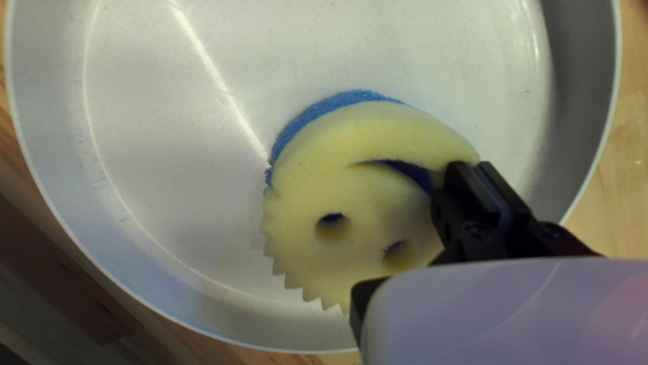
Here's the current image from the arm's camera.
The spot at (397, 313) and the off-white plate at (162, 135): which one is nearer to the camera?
the spot at (397, 313)
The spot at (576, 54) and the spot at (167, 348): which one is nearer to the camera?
the spot at (576, 54)
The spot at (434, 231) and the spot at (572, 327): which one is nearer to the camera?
the spot at (572, 327)
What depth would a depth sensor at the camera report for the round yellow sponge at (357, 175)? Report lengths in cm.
15.0 centimetres
